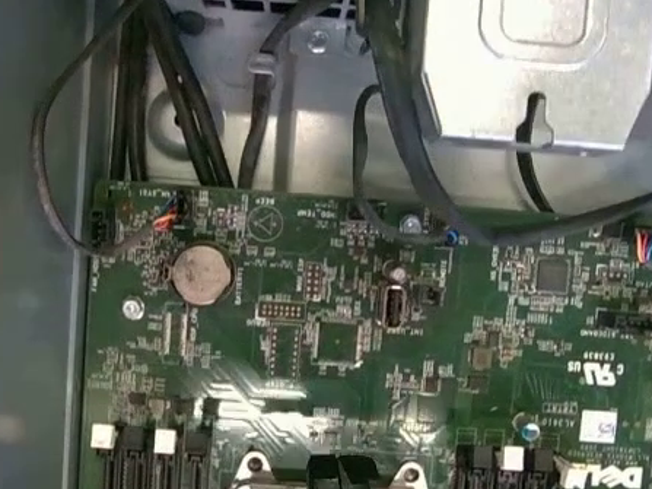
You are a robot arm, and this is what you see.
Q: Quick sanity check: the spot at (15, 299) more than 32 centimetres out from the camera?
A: No.
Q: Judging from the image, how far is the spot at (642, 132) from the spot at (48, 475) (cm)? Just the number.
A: 24.6
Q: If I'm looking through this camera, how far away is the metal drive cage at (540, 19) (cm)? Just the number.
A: 12.2
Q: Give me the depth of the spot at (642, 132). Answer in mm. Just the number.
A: 223
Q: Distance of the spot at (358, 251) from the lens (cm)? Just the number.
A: 20.6
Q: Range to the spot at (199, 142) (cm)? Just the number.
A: 21.2
